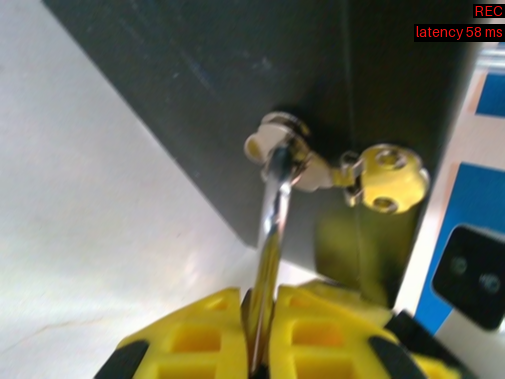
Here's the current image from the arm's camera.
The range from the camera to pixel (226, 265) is 17.4 centimetres.
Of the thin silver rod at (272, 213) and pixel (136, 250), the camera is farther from pixel (136, 250).
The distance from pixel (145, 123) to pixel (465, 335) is 17.8 centimetres.
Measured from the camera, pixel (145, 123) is 10.1 centimetres away.
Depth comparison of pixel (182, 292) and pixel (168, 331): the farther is pixel (182, 292).
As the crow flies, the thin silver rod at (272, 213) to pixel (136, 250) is 7.1 centimetres.
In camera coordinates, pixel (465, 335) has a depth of 15.3 centimetres.
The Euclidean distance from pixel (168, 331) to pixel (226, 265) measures 10.8 centimetres.
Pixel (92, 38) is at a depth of 7.3 centimetres.
